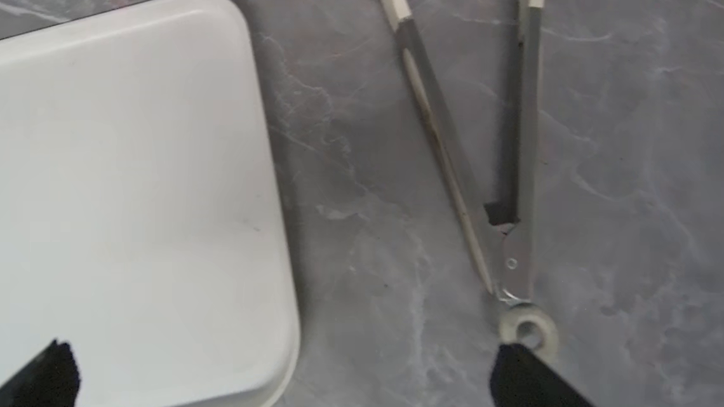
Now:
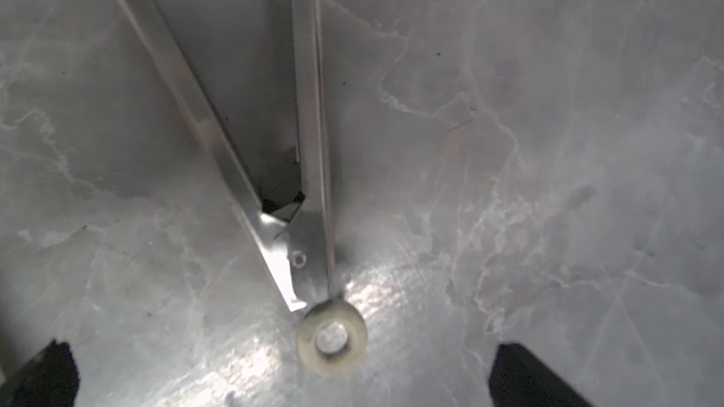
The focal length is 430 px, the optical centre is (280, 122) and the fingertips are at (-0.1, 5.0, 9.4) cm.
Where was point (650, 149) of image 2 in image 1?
out of view
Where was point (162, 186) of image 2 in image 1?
[410, 200]
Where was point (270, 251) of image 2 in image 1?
[486, 255]
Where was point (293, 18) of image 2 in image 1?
[522, 109]
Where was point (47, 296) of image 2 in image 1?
[324, 251]
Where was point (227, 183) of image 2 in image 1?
[463, 200]
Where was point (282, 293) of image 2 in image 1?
[491, 288]
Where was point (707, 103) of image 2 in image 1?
out of view
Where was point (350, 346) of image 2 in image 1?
[543, 345]
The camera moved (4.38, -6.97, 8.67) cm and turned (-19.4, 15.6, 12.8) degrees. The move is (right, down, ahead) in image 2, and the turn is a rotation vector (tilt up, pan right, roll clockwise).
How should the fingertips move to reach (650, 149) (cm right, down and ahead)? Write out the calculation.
In image 1: out of view, so can't triangulate
Depth: about 16.6 cm
Right of the camera = (x - centre x) * depth / focal length = (650 - 280) * 16.6 / 430 = 14.3 cm
Down from the camera = (y - centre y) * depth / focal length = (149 - 122) * 16.6 / 430 = 1.0 cm
Offset = (right, down, depth) - fingertips = (14.3, 1.0, 16.6) - (-0.1, 5.0, 9.4) = (14.4, -4.0, 7.2) cm
Would the fingertips close on that exact spot? no
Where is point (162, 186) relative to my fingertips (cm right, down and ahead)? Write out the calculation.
In image 1: (410, 200)
Lens distortion: small
Corrected for the turn = (410, 200) rotated by (19.4, -15.6, -12.8) degrees = (287, 36)
Parallax in y = 36 - 186 = -150 px
Pixels from centre = 36 - 122 = -86 px
Depth = (focal length * move down - pixels from centre * move ahead) / parallax = (430 * (-6.97) - (-86) * 8.67) / (-150) = (-2997.1 - (-745.62)) / (-150) = -2251.48 / (-150) = 15.0 cm
Right of the camera = (x - centre x) * depth / focal length = (162 - 280) * 15.0 / 430 = -4.1 cm
Down from the camera = (y - centre y) * depth / focal length = (186 - 122) * 15.0 / 430 = 2.2 cm
Offset = (right, down, depth) - fingertips = (-4.1, 2.2, 15.0) - (-0.1, 5.0, 9.4) = (-4.0, -2.8, 5.6) cm
Would the fingertips close on that exact spot? no
